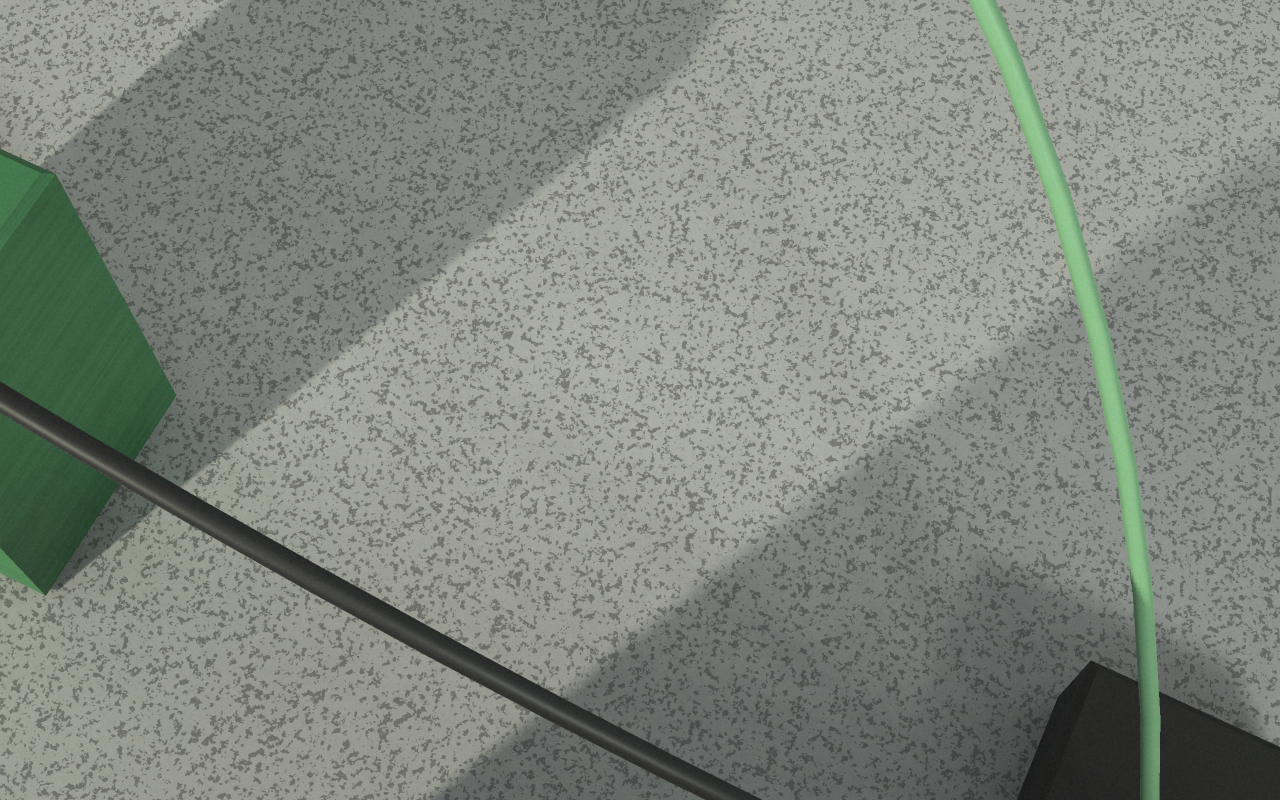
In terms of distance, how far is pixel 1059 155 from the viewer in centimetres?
54.5

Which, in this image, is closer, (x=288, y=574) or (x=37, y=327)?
(x=288, y=574)

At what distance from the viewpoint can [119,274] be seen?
524 millimetres

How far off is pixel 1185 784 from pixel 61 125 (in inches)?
14.55

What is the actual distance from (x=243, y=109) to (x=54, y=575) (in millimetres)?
154

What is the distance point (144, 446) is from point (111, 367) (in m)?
0.046

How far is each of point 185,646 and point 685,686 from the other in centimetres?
13.4

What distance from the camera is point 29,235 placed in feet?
1.302

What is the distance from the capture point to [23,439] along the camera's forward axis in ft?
1.423

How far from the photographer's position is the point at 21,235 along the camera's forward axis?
0.394 m

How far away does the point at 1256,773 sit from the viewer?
430 millimetres

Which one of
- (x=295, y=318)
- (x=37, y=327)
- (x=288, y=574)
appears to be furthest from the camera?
(x=295, y=318)

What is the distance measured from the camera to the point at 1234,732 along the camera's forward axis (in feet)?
1.423

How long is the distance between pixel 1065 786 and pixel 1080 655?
6.1cm

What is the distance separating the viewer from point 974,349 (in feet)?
1.700

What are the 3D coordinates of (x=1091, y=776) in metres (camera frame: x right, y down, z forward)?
(0.108, 0.090, 0.429)

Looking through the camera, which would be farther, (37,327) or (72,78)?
(72,78)

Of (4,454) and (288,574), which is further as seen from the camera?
(4,454)

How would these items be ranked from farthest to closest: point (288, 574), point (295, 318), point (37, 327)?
point (295, 318) > point (37, 327) > point (288, 574)

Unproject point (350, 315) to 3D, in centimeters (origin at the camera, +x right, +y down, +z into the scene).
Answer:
(-8.4, -2.4, 52.0)

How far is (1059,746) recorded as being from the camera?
17.06 inches

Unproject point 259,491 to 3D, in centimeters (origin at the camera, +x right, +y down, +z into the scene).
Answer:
(-10.5, 2.5, 49.7)

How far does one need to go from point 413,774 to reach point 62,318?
146 mm
